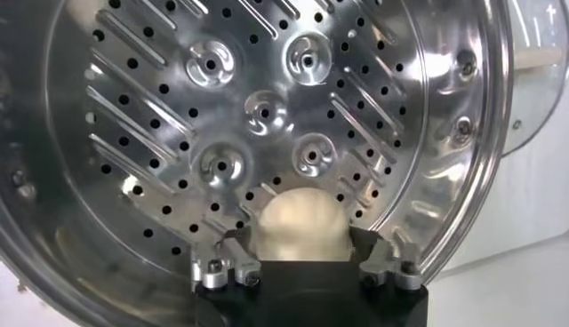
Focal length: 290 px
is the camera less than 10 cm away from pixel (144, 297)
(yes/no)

No

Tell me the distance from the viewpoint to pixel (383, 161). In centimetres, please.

24.9 cm

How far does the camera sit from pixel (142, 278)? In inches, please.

7.6 in

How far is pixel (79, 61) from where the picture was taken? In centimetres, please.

18.5 cm

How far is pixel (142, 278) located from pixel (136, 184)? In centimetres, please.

6.4 cm

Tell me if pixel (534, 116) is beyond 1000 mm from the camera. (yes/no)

No

